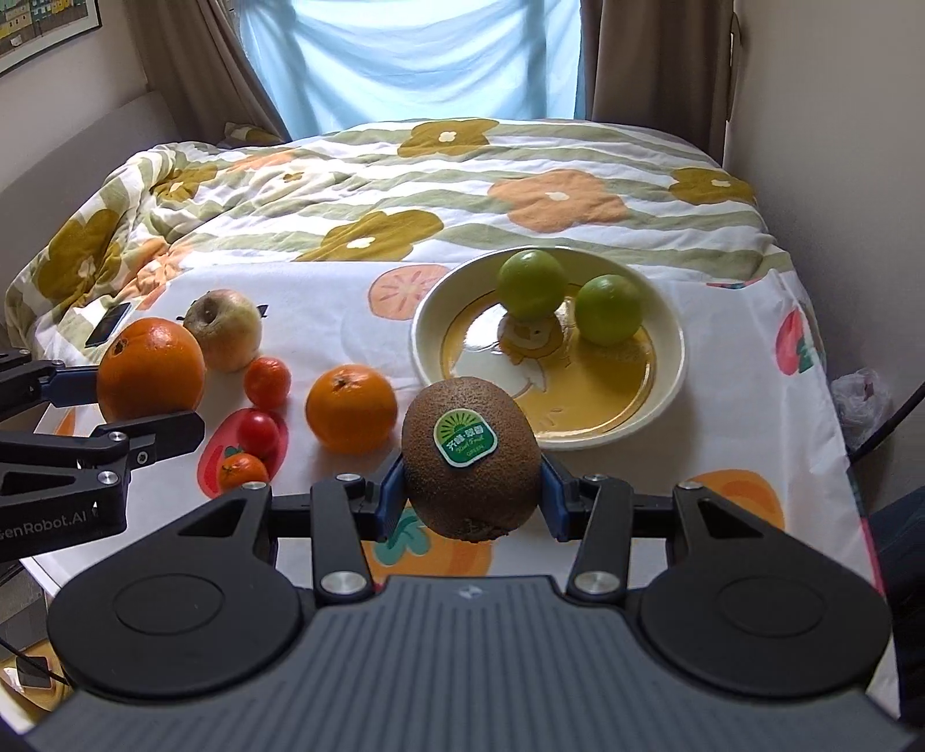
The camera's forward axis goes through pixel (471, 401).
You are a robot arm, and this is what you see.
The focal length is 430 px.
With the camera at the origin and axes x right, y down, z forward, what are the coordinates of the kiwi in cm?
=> (0.4, 3.9, 11.5)
